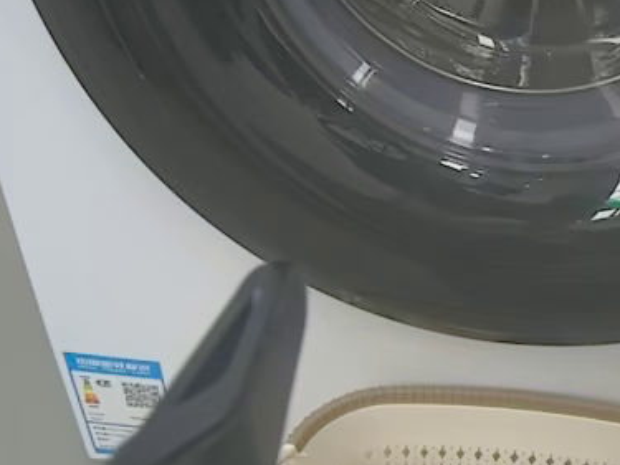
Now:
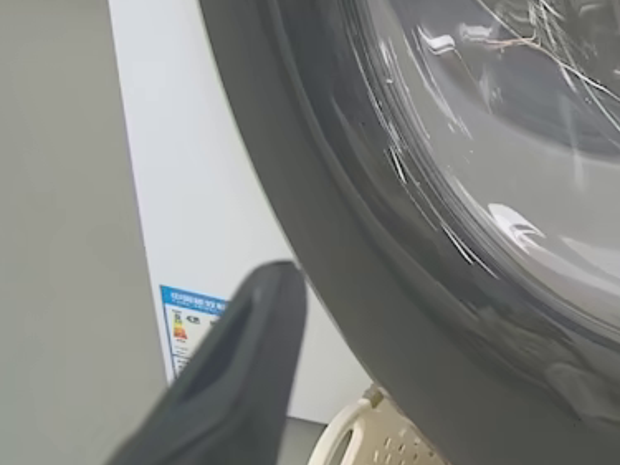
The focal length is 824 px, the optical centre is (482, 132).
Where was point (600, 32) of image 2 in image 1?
[496, 38]
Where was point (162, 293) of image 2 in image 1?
[67, 360]
